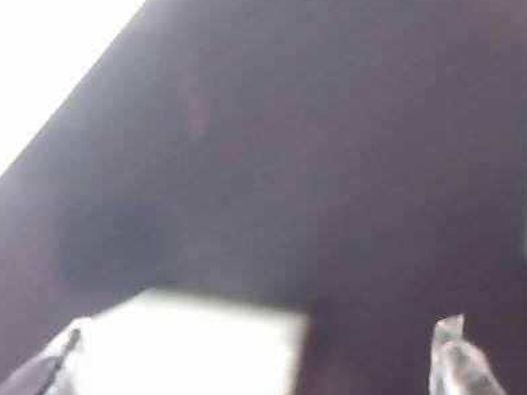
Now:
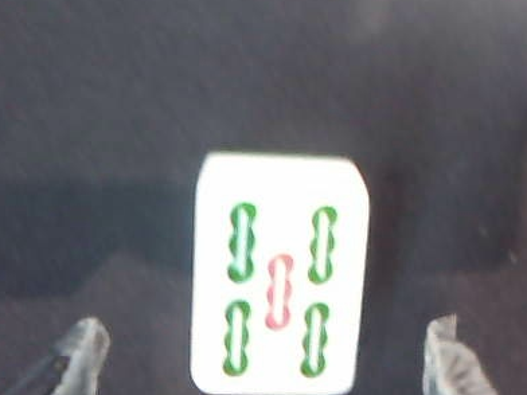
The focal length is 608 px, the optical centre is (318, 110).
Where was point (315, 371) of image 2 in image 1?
out of view
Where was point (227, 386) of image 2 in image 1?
out of view
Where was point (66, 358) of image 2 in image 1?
on the gripper
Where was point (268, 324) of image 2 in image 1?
out of view
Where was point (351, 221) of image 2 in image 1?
out of view
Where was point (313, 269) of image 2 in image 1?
out of view
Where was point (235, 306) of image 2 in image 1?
out of view
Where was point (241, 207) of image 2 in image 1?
out of view
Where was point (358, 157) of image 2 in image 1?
out of view
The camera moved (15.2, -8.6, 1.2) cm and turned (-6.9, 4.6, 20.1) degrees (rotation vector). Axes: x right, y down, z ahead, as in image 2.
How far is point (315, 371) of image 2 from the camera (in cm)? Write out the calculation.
Match in image 1: out of view, so can't triangulate
Depth by eye ≈ 12.7 cm
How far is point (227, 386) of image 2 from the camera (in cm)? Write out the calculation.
Match in image 1: out of view, so can't triangulate
Depth by eye ≈ 12.6 cm
